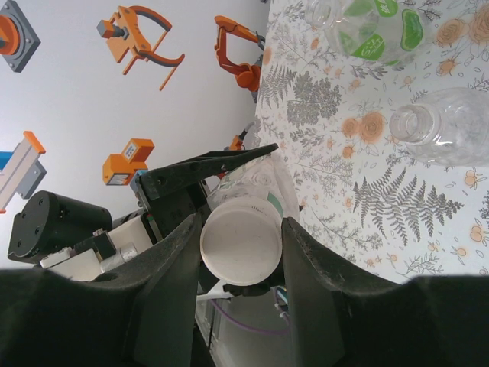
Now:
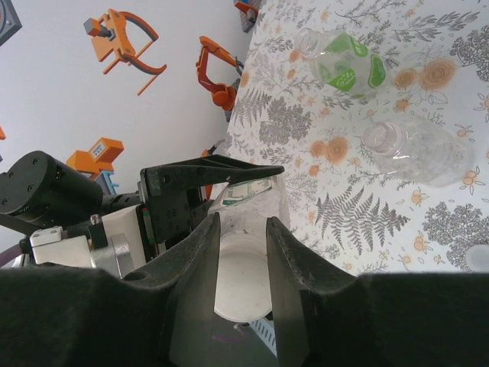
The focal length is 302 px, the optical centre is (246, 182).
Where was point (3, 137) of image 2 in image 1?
[43, 151]
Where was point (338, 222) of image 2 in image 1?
[378, 209]
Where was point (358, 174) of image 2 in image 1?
[398, 154]
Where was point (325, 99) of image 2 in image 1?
[354, 69]
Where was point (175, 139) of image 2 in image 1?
[203, 129]
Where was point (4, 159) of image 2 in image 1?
[47, 172]
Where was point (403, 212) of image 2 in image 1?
[454, 197]
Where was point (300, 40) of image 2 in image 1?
[312, 10]
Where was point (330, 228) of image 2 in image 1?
[370, 215]
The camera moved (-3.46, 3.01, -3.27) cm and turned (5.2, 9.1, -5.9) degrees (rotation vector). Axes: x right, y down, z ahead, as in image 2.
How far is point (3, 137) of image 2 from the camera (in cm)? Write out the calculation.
Match in image 1: (43, 151)
Lens distortion: small
With the camera's turn undone = (43, 151) rotated by (-5.2, -9.1, 5.9) degrees = (-30, 150)
Shift in x = -30 - 3 = -33 px
Pixels from centre = -30 - 246 = -276 px
Depth = (focal length * move right - pixels from centre * move ahead) / shift = (302 * (-3.46) - (-276) * (-3.27)) / (-33) = (-1044.92 - 902.52) / (-33) = -1947.44 / (-33) = 59.0 cm
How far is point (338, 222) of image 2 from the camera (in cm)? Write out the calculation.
Match in image 1: (378, 209)
Lens distortion: small
With the camera's turn undone = (378, 209) rotated by (-5.2, -9.1, 5.9) degrees = (321, 245)
Shift in y = 245 - 222 = 23 px
Pixels from centre = 245 - 182 = 63 px
Depth = (focal length * move down - pixels from centre * move ahead) / shift = (302 * 3.01 - 63 * (-3.27)) / 23 = (909.02 - (-206.01)) / 23 = 1115.03 / 23 = 48.5 cm
